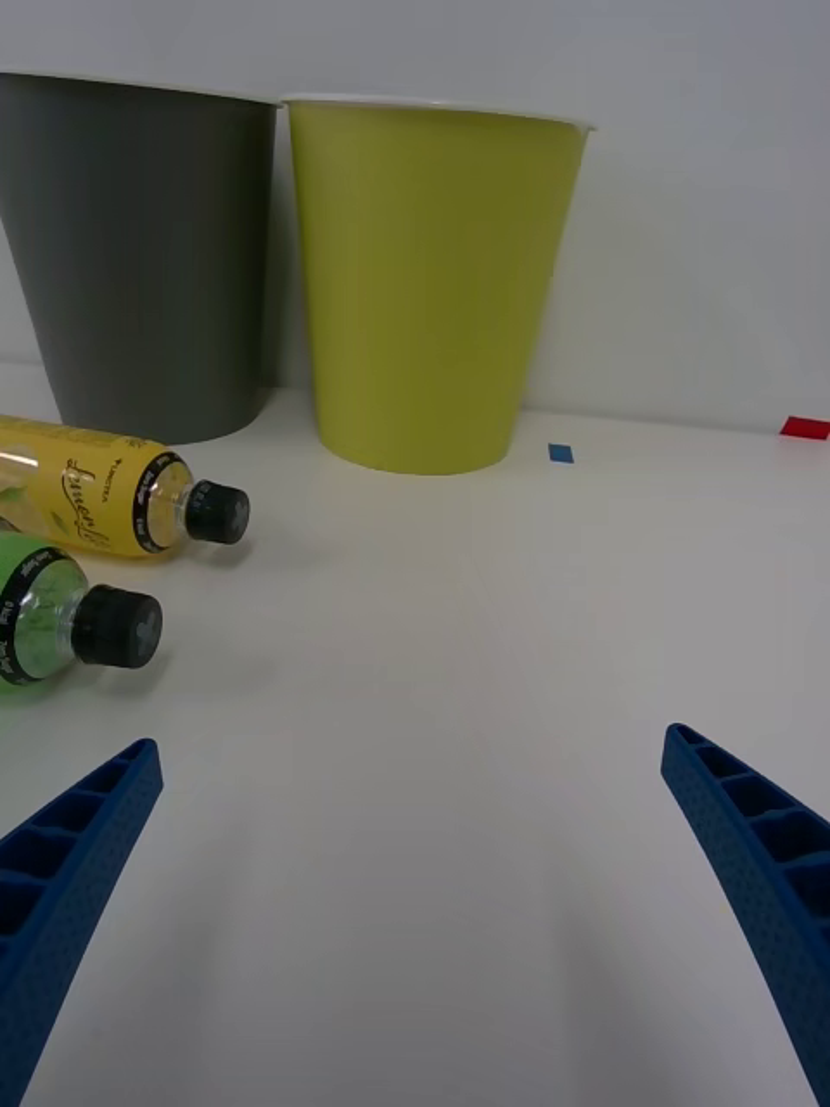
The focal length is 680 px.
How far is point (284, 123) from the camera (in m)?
0.504
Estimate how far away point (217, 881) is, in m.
0.217
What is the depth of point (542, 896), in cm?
22.0
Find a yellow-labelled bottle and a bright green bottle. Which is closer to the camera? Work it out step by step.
Yellow-labelled bottle: pixel (70, 486), depth: about 34.0 cm
Bright green bottle: pixel (47, 613), depth: about 25.8 cm
Depths: 25.8 < 34.0
Closer to the camera: bright green bottle
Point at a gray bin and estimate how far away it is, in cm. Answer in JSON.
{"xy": [139, 255], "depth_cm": 42.9}
